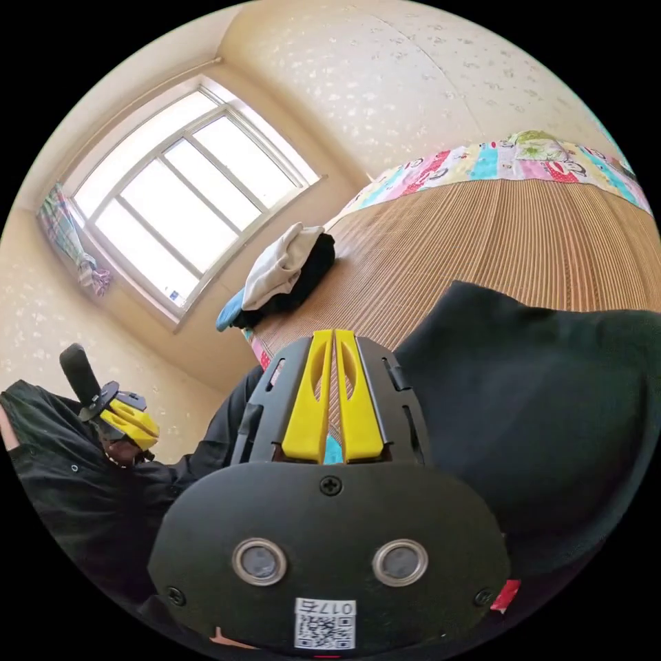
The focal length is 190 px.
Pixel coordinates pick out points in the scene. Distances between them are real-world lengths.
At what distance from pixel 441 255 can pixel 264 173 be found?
222.8 centimetres

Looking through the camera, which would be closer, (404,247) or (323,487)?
(323,487)

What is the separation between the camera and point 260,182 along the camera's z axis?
1.58 meters

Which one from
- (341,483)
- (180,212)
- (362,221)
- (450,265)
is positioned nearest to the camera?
(341,483)

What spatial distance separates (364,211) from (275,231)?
1.06 meters

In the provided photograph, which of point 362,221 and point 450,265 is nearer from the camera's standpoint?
point 450,265

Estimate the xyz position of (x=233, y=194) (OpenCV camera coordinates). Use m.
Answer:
(-1.001, -1.478, 1.498)

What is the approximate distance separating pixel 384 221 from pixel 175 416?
5.303 feet

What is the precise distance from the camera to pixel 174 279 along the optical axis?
1.45 metres

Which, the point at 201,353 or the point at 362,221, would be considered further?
the point at 201,353

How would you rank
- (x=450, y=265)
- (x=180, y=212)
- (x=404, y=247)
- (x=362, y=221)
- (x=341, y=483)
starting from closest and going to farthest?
(x=341, y=483) → (x=450, y=265) → (x=404, y=247) → (x=362, y=221) → (x=180, y=212)

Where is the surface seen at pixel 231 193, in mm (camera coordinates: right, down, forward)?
(-1015, -1491, 1486)

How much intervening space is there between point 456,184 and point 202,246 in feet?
6.67

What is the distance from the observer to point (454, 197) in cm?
48.7

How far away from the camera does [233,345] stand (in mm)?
1710

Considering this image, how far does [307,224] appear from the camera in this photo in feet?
5.78

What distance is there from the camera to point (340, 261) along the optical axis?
708 mm

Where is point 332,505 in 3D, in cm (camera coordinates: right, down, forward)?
(0.1, 4.5, 4.0)

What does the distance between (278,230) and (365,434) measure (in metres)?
2.00

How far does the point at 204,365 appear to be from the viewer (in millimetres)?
1621

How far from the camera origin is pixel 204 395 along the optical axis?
145.2 centimetres

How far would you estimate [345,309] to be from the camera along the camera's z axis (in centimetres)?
50.4

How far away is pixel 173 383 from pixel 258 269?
133.2 cm
